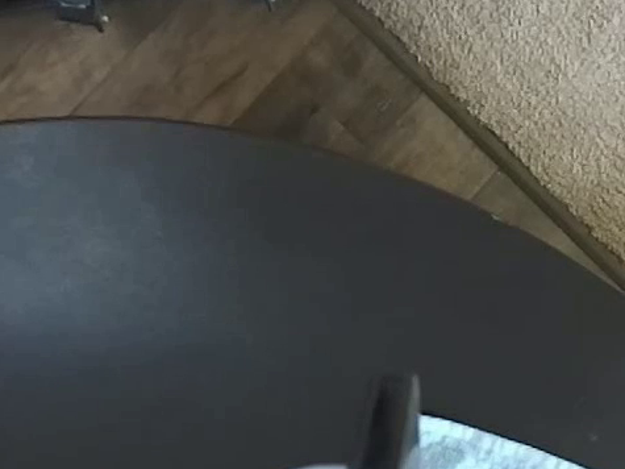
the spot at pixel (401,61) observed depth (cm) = 136.9
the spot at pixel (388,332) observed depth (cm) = 61.6
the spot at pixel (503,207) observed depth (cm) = 139.2
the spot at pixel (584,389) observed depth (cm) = 62.0
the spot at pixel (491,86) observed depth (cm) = 137.0
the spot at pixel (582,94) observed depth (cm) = 136.7
